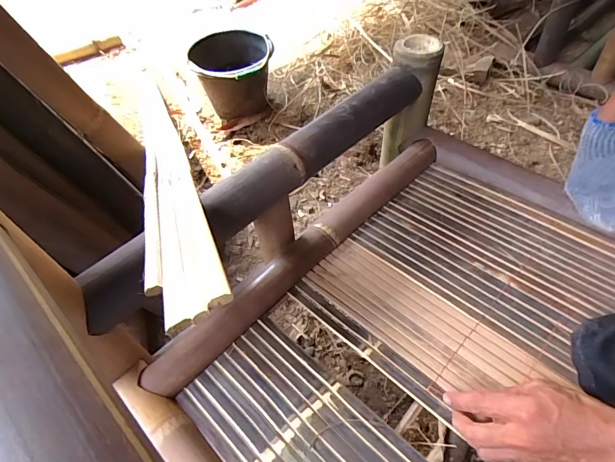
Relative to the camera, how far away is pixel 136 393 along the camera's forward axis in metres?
0.440

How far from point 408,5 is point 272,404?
61.46 inches

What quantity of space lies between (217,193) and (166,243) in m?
0.112

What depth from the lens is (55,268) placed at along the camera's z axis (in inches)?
14.34

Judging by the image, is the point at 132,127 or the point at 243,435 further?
the point at 132,127

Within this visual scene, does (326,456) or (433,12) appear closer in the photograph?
(326,456)

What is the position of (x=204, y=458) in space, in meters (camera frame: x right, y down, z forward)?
(-0.109, 0.240, 0.407)

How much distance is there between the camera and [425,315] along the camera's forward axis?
1.640ft

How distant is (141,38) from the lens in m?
1.698

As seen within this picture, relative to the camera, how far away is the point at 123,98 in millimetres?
1408

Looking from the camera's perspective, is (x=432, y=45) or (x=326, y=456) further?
(x=432, y=45)

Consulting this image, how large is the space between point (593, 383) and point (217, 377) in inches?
16.46

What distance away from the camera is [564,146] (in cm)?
113.6

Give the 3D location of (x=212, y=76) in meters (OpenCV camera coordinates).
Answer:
(-0.282, -0.461, 1.148)

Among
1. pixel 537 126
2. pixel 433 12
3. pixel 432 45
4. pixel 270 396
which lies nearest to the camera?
pixel 270 396

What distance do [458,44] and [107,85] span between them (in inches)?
51.66

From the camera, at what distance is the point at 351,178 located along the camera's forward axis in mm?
1113

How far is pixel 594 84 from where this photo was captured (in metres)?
1.200

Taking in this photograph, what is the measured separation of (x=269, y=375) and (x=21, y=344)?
30.6cm

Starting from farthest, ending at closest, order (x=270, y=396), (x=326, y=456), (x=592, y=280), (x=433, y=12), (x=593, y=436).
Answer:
(x=433, y=12), (x=592, y=280), (x=270, y=396), (x=326, y=456), (x=593, y=436)

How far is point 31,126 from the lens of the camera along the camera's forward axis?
59.8cm

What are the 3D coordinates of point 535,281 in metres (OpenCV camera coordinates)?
(0.305, 0.067, 0.516)

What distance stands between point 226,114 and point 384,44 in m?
0.668
